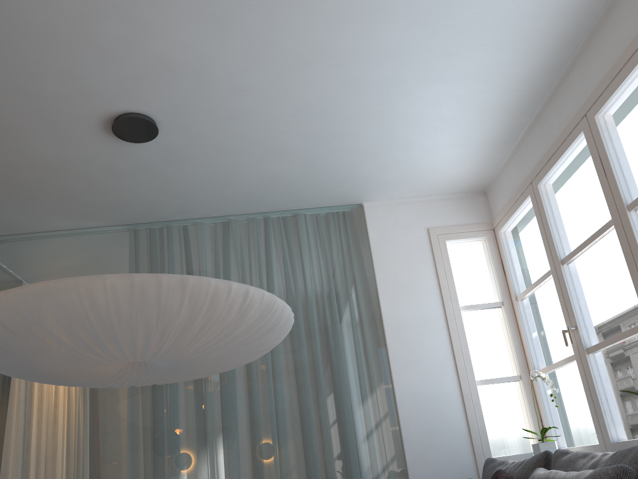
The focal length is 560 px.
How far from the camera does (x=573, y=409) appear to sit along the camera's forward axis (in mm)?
25669

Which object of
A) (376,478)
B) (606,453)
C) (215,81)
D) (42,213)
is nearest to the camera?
(606,453)

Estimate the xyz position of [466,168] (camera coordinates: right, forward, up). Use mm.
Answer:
(1023, 3933, 493)

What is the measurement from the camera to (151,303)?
198cm

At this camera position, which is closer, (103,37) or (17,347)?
(17,347)

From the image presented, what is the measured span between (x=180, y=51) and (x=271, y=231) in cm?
171

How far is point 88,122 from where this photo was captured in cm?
298

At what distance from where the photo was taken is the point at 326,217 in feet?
13.7

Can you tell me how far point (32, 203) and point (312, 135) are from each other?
6.18ft

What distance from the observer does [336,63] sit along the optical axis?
2813 mm

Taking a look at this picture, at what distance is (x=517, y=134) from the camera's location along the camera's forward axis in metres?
3.62

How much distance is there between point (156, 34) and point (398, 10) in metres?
1.07

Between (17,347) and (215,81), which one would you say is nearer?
(17,347)

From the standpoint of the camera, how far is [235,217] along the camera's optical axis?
4131 millimetres

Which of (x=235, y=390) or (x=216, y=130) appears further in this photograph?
(x=235, y=390)

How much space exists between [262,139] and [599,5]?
1.82m

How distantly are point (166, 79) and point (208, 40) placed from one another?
336 millimetres

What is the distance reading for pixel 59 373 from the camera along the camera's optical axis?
236cm

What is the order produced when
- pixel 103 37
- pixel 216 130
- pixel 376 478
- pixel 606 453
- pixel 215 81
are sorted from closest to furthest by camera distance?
1. pixel 606 453
2. pixel 103 37
3. pixel 215 81
4. pixel 216 130
5. pixel 376 478

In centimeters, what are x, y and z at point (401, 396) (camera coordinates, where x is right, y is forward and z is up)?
(55, 365, -104)

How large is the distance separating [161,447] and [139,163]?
1772 mm

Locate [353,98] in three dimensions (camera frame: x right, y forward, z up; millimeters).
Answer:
(184, 3081, 757)

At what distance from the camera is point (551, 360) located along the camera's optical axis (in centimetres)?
3432
